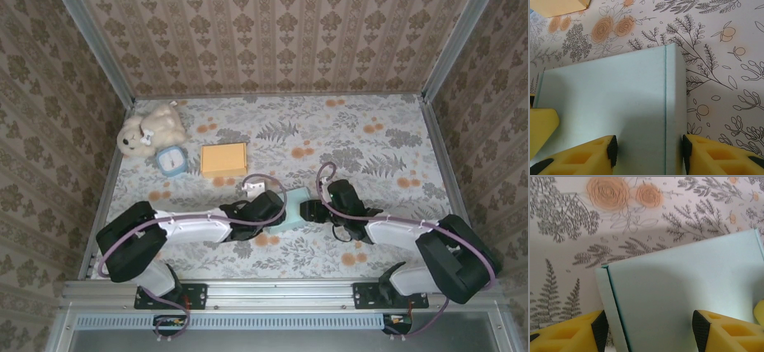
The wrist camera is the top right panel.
fingertips to the box near x=610, y=98	4.1 cm.
